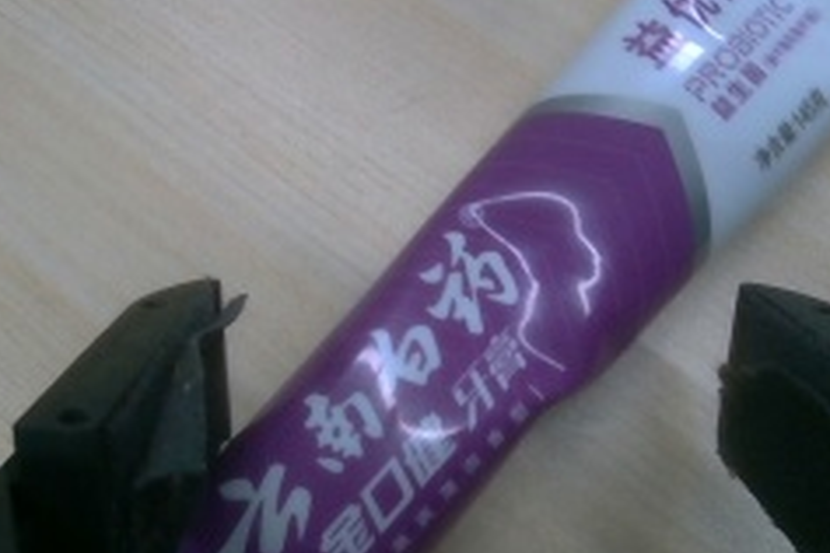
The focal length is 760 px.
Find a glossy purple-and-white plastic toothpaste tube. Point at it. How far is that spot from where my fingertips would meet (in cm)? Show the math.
Where the fingertips would meet: pixel (465, 320), depth ~ 11.2 cm
Glossy purple-and-white plastic toothpaste tube: pixel (733, 61), depth ~ 11.4 cm
Ahead = object depth - fingertip depth = 11.4 - 11.2 = 0.2 cm
Right of the fingertips ~ 4.1 cm
Down from the fingertips ~ -3.9 cm
Distance = sqrt(ahead**2 + right**2 + down**2) = sqrt(0.2**2 + 4.1**2 + (-3.9)**2) = 5.7 cm
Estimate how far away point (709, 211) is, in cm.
10.8
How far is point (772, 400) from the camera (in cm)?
8.4
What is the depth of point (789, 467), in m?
0.08
